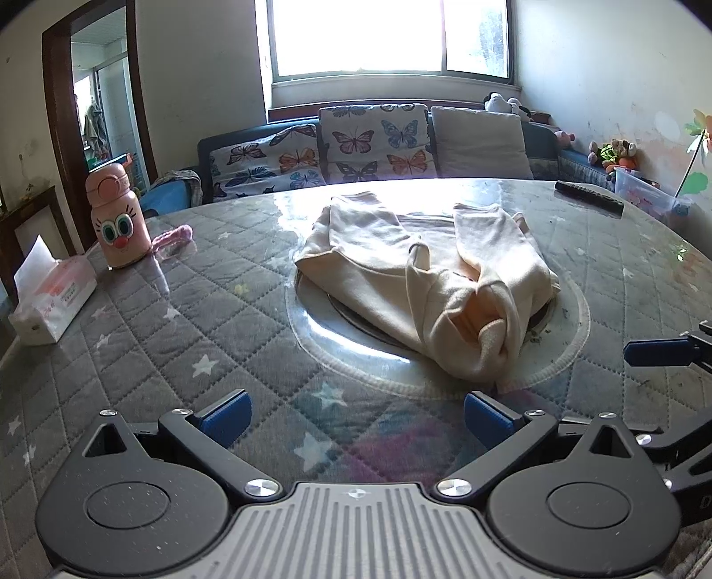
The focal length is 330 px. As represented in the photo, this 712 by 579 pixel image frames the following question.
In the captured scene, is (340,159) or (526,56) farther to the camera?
(526,56)

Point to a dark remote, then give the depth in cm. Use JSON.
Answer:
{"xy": [588, 197], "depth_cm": 54.3}

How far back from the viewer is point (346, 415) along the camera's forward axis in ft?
0.643

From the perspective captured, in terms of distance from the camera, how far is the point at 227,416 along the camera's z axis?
111 mm

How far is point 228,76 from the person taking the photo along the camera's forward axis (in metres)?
1.466

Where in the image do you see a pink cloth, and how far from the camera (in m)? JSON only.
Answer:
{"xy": [175, 236], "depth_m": 0.412}

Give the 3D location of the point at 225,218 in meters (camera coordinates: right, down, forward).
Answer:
(-0.220, -0.150, 0.496)

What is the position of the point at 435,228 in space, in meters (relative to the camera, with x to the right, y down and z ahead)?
(0.098, -0.104, 0.410)

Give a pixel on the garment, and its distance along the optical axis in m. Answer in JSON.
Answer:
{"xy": [427, 285], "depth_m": 0.250}

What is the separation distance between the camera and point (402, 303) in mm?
278

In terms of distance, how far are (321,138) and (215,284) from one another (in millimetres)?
1555

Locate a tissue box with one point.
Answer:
(54, 294)

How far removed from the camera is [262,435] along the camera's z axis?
185mm

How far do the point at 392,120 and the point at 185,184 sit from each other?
113.0 centimetres

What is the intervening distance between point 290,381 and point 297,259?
147 mm

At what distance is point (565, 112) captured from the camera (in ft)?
5.569

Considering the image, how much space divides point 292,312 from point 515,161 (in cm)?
189.0

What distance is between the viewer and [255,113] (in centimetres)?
164.0

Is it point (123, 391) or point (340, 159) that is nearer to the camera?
point (123, 391)

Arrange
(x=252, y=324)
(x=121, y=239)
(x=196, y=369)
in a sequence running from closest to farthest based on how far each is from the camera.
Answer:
1. (x=196, y=369)
2. (x=252, y=324)
3. (x=121, y=239)

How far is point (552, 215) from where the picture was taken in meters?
0.460
